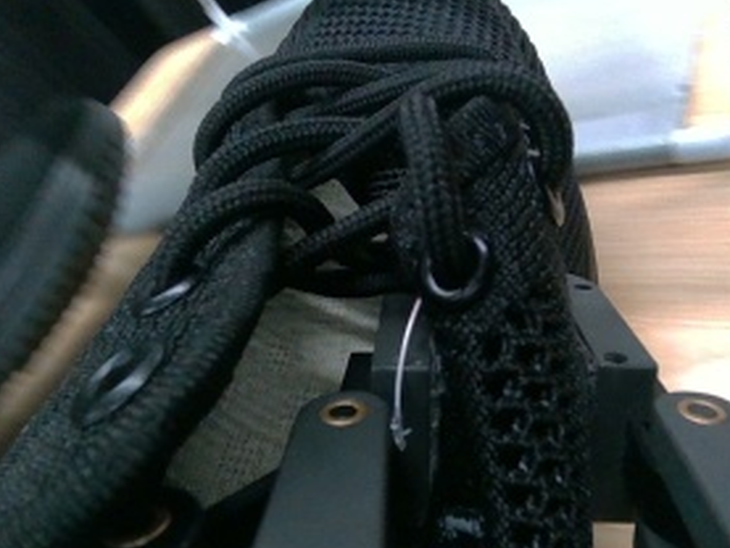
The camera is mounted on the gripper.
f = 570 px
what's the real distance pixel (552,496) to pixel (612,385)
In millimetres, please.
18 millimetres
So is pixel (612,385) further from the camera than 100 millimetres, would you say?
no
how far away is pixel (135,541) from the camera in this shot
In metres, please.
0.06 metres
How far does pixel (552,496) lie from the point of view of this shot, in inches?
3 inches
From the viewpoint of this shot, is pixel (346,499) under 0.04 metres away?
no
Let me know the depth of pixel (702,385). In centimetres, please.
14 centimetres
